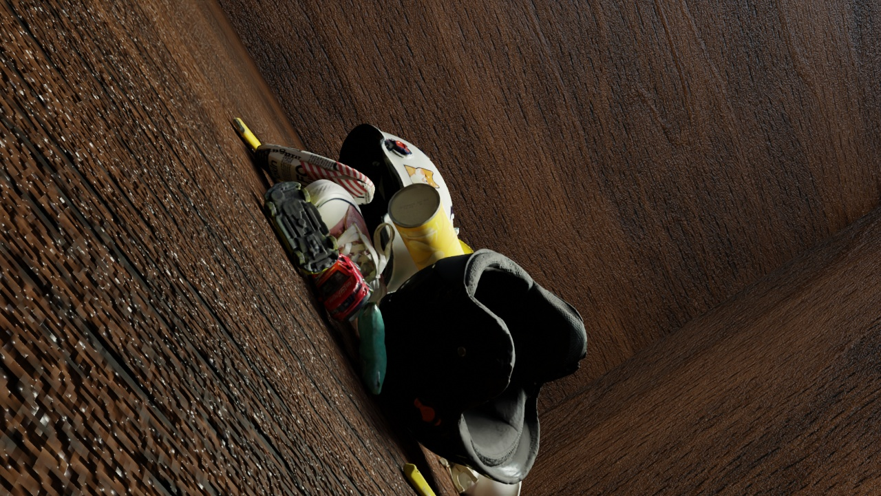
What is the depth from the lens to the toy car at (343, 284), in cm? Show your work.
Edge pixels: (360, 271), (324, 307)
Physical size across the line of sight ≈ 5.6 cm
Size in the image = √((360 − 324)² + (307 − 271)²) = 51 px
Focal length ≈ 630 px
Distance = focal length × physical size ÷ size in the image = 630 × 5.6 ÷ 51 = 69.2 cm
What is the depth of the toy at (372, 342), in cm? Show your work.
Edge pixels: (369, 302), (376, 395)
Physical size across the line of sight ≈ 9.9 cm
Size in the image = √((376 − 369)² + (395 − 302)²) = 93 px
Distance = focal length × physical size ÷ size in the image = 630 × 9.9 ÷ 93 = 67.1 cm
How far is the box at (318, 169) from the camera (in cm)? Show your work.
Edge pixels: (254, 153), (375, 188)
Physical size across the line of sight ≈ 16.1 cm
Size in the image = √((375 − 254)² + (188 − 153)²) = 126 px
Distance = focal length × physical size ÷ size in the image = 630 × 16.1 ÷ 126 = 80.5 cm
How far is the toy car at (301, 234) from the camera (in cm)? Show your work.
Edge pixels: (275, 184), (324, 270)
Physical size across the line of sight ≈ 10.5 cm
Size in the image = √((324 − 275)² + (270 − 184)²) = 99 px
Distance = focal length × physical size ÷ size in the image = 630 × 10.5 ÷ 99 = 66.8 cm
